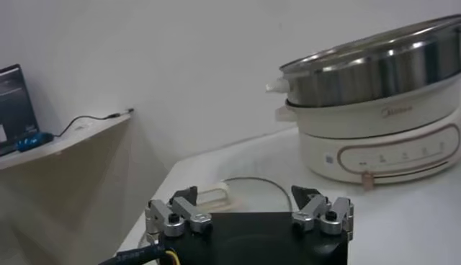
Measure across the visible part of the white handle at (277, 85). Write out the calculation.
Real span ≈ 4.6 cm
Endpoints: (266, 85), (289, 85)
Span in the image = 289 − 266 = 23 px
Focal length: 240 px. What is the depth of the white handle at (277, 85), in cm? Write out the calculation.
Depth = focal length × real span ÷ span in the image = 240 × 4.6 ÷ 23 = 48.0 cm
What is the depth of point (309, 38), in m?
0.712
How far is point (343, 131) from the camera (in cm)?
36.8
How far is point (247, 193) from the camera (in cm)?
49.2
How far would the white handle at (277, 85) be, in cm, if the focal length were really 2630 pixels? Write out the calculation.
Depth = focal length × real span ÷ span in the image = 2630 × 4.6 ÷ 23 = 526.0 cm
